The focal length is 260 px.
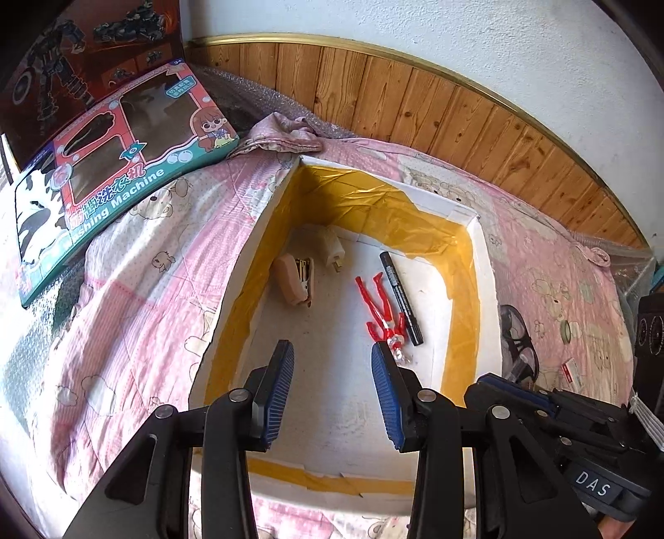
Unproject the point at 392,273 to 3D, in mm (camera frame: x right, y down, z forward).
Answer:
(81, -10, 334)

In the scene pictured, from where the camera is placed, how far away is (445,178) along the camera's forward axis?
495 mm

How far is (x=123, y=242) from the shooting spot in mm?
268

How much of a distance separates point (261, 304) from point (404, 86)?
48.8 cm

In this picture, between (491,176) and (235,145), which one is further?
(491,176)

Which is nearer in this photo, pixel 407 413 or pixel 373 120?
pixel 407 413

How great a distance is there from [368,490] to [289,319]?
0.662ft

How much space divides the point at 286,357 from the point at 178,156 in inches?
14.88

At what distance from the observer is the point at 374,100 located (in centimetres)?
43.2

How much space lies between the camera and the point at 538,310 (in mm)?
362

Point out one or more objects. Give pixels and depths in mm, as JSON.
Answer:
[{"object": "box", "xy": [485, 265], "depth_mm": 229}, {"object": "wall panelling", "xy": [456, 111], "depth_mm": 400}]

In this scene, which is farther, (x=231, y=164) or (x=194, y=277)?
(x=231, y=164)

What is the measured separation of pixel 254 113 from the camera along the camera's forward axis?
465 mm

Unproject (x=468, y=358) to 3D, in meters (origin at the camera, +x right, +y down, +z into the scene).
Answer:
(0.135, 0.077, 0.219)

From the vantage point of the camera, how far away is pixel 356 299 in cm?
31.7

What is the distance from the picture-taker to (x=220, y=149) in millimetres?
347

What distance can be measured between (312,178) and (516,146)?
0.502 meters

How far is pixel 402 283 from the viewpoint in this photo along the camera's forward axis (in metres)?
0.342
